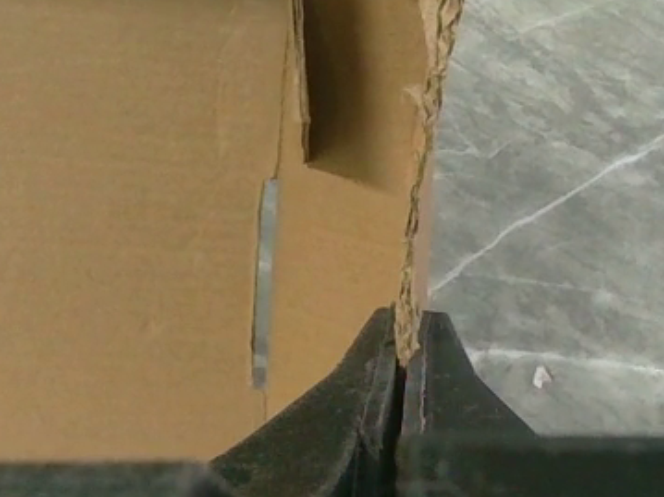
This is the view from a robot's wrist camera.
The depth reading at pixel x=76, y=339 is 22cm.
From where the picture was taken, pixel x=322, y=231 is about 20cm away.
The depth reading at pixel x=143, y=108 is 22cm.
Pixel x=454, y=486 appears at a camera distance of 3cm.
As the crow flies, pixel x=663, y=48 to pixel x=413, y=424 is 33cm.
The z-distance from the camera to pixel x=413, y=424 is 9cm.
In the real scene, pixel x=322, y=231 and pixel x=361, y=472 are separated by 13cm, point to point.
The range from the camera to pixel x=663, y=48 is 36cm.
